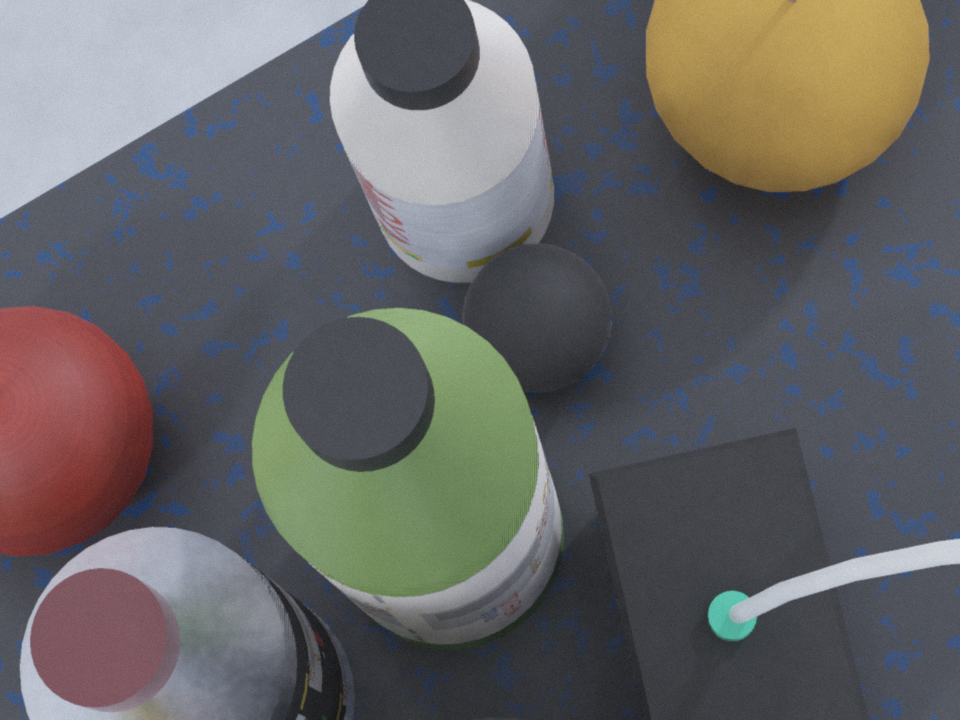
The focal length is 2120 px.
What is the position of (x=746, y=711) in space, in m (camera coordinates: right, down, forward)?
(0.068, 0.089, 0.537)

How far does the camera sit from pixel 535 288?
1.927 feet

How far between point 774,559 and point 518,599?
0.232 ft

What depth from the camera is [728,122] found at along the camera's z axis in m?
0.58

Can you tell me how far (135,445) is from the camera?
0.59 metres

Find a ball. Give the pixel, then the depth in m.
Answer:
(541, 314), 0.586 m

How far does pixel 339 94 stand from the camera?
1.811 ft

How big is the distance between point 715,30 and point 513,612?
167mm

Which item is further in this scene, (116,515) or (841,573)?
(116,515)

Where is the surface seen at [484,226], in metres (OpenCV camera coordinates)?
(0.001, -0.037, 0.587)

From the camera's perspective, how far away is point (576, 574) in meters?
0.61

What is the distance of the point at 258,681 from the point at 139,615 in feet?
0.15

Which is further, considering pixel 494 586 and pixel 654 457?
pixel 654 457

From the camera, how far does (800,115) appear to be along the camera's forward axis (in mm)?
571

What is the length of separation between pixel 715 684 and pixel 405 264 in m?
0.17

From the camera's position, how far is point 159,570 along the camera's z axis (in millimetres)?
487

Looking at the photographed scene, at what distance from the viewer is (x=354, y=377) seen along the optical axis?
433 millimetres
